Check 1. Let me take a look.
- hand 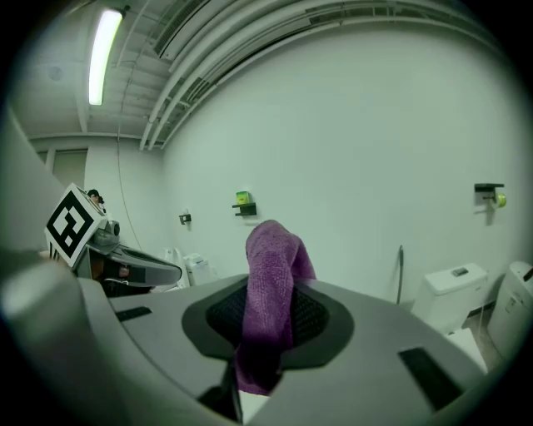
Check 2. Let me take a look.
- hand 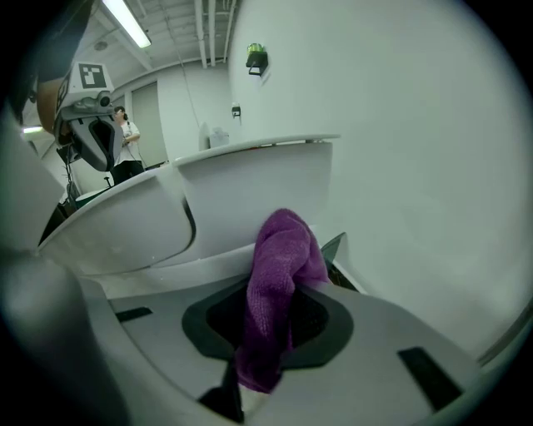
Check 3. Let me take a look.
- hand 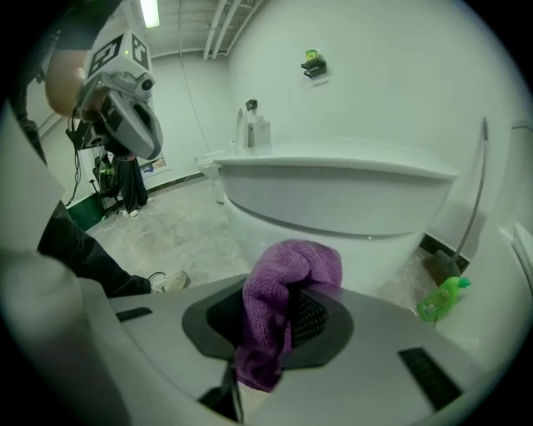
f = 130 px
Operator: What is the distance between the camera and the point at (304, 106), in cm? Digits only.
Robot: 89.5
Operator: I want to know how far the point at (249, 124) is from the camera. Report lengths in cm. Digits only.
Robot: 98.7
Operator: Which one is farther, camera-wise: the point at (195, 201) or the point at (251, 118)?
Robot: point at (251, 118)
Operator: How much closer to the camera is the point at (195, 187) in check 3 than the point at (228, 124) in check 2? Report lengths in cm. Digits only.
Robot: 54.8
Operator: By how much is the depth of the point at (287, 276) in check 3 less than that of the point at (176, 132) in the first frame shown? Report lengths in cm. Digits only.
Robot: 163.1
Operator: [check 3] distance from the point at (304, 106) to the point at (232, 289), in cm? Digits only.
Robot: 131.8
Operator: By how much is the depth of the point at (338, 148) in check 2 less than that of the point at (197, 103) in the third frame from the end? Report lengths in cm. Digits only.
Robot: 88.7
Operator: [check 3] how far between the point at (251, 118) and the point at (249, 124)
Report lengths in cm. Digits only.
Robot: 100.4
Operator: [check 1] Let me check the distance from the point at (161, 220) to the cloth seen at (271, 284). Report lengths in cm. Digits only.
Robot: 291.8
